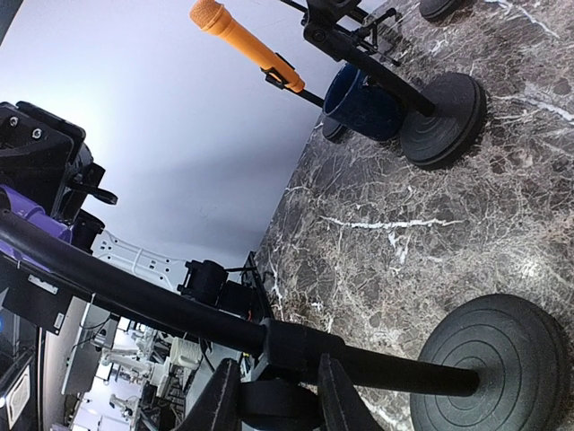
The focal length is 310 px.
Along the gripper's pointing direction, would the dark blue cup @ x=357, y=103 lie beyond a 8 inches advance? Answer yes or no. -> Yes
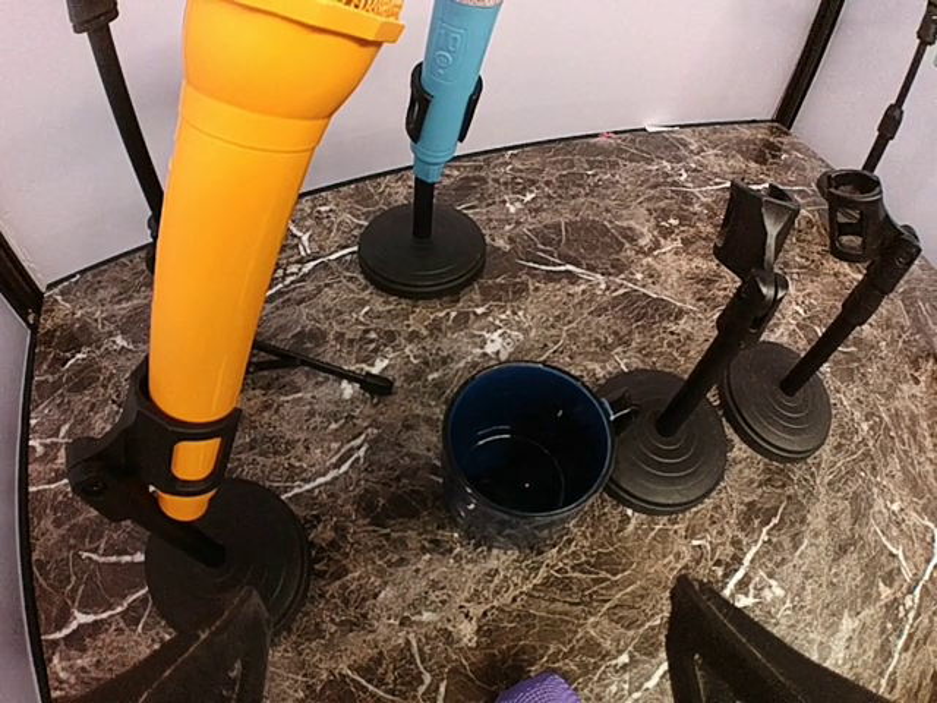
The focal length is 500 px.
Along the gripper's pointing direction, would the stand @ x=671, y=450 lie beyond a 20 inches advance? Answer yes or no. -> No
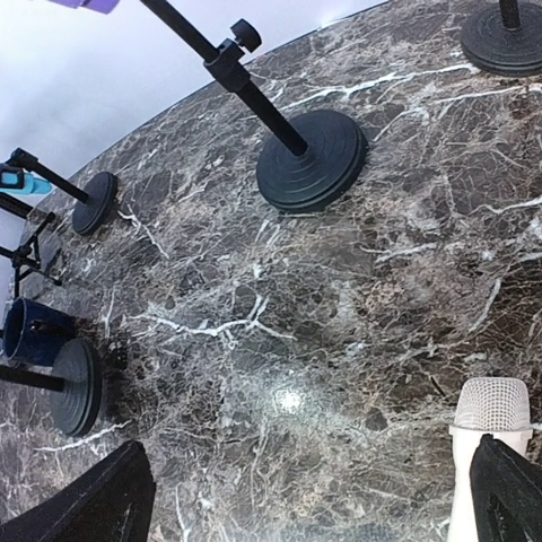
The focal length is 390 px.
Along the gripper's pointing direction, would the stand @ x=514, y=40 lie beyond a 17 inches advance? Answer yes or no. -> No
